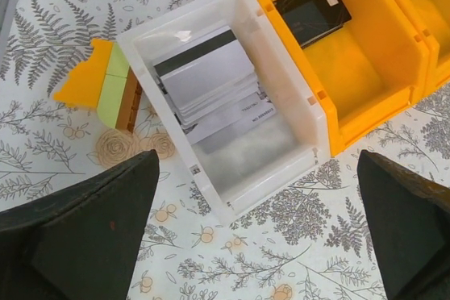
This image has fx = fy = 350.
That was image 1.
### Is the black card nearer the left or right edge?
Right

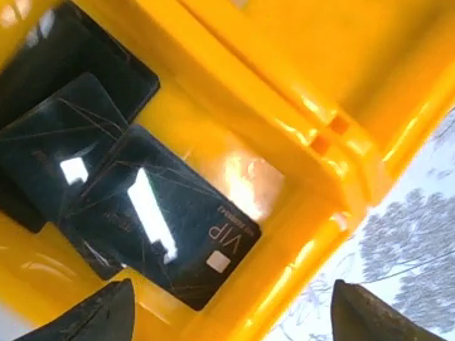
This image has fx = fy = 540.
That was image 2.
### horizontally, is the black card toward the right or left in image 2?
Left

